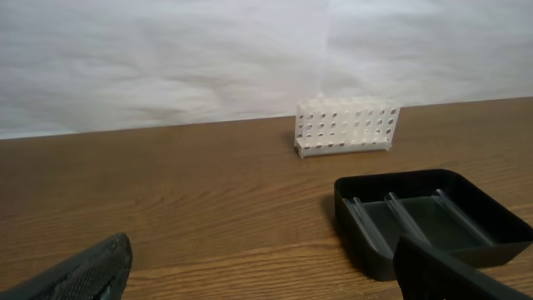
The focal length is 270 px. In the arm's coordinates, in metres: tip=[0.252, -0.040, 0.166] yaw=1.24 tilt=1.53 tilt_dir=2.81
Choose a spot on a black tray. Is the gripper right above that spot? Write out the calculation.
Black tray: at (489, 250)
Spot straight below the gripper: below the image
Gap right in the image ≈ 0.227 m
Gap up in the image ≈ 0.129 m
Image right, in the arm's axes = (cos(yaw), sin(yaw)) = (cos(1.24), sin(1.24)) = (0.325, 0.946)
Image up, in the arm's axes = (-sin(yaw), cos(yaw)) = (-0.946, 0.325)
Move = gap right · image right + gap up · image up = 0.227 · (0.325, 0.946) + 0.129 · (-0.946, 0.325) = (-0.048, 0.257) m
New position = tip + move = (0.252, -0.040) + (-0.048, 0.257) = (0.204, 0.217) m
Distance to move = √((-0.048)² + 0.257²) = 0.261 m
Lined up (within 0.02 m)? 0.261 ≥ 0.02, so no
